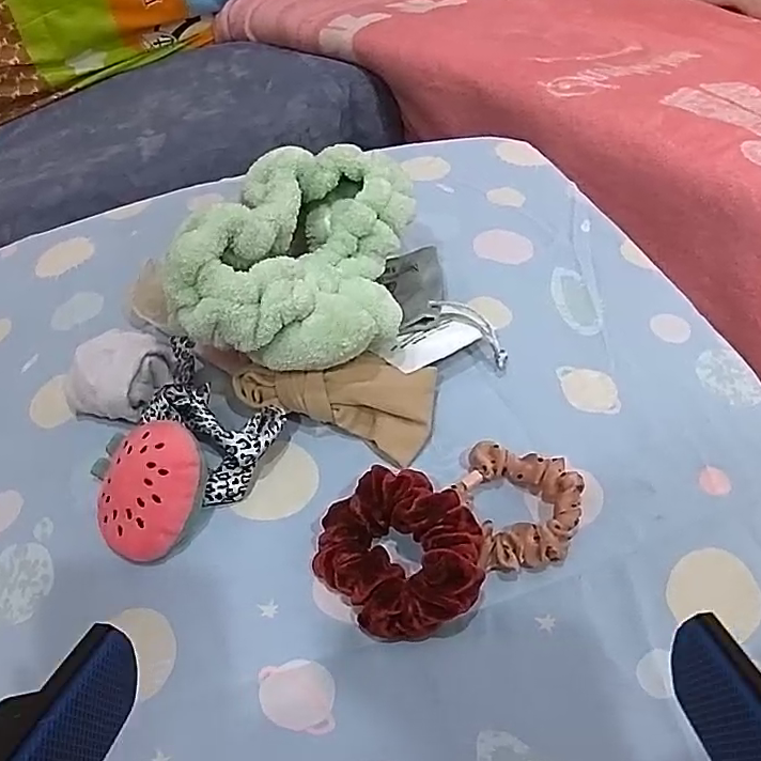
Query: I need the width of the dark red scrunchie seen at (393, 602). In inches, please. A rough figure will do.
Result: 3 in.
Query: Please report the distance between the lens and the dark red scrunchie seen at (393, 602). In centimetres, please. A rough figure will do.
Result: 28 cm.
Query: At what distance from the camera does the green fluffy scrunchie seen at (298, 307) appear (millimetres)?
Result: 320 mm.
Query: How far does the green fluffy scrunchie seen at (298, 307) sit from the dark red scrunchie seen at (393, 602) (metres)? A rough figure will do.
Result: 0.15 m.
